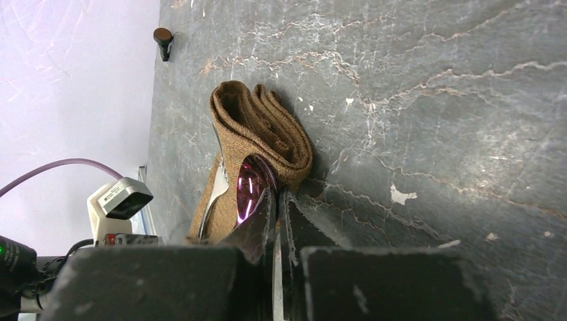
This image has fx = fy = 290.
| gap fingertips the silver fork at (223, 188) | 3 inches |
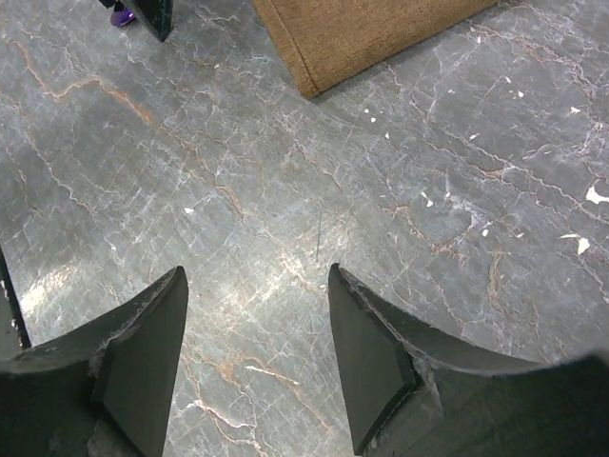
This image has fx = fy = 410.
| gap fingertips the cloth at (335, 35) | 6 inches |
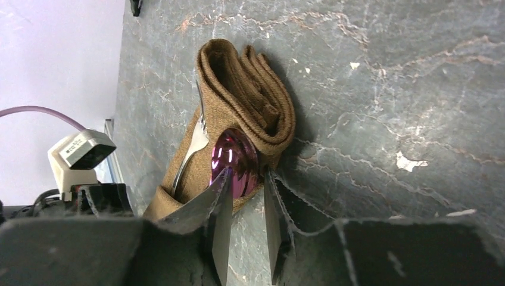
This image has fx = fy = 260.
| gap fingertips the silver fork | 3 inches |
